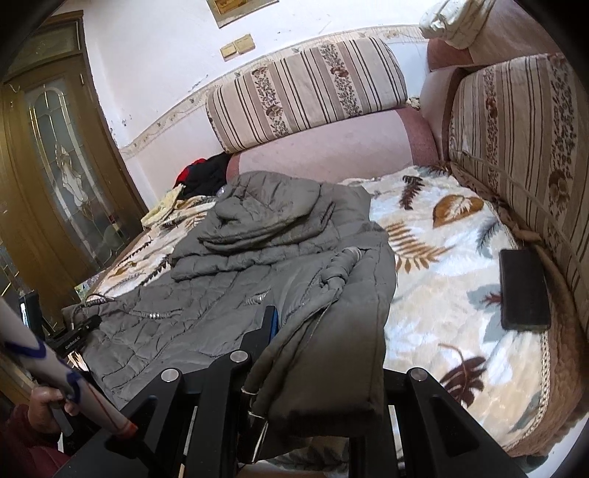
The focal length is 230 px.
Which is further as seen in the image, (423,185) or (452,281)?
(423,185)

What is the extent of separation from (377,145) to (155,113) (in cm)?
125.9

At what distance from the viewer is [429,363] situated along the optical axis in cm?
18.9

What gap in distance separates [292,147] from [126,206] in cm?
121.6

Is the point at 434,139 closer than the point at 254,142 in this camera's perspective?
Yes

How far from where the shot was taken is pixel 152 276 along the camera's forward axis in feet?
1.925

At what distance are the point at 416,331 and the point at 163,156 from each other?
4.940 ft

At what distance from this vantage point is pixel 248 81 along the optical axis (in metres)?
0.673

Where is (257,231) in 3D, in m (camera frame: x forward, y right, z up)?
(0.405, -0.060, 0.040)

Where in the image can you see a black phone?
(522, 291)

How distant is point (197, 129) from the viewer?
1.018 m

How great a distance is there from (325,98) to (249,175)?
17.84 inches

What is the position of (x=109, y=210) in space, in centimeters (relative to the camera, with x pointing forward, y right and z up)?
(108.8, -116.9, 27.7)

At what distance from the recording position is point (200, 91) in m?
0.879

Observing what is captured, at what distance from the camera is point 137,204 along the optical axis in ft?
4.233

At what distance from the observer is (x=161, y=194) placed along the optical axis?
1.347 meters

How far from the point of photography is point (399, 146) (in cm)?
60.5

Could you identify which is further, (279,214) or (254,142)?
(254,142)
